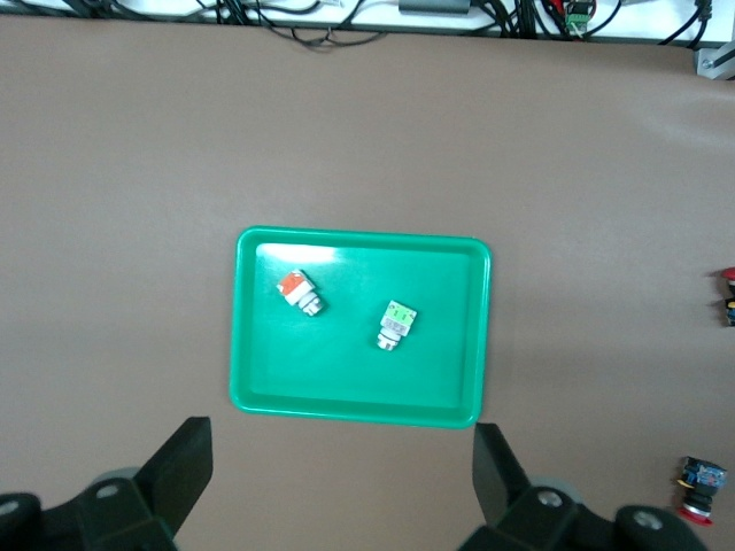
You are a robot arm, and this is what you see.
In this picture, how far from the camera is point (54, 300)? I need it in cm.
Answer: 62.5
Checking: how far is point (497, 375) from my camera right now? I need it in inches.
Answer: 23.9
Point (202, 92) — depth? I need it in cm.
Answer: 60.7
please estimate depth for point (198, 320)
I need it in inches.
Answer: 24.4
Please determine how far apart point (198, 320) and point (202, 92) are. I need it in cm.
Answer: 31.5
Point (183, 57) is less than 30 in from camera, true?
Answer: yes
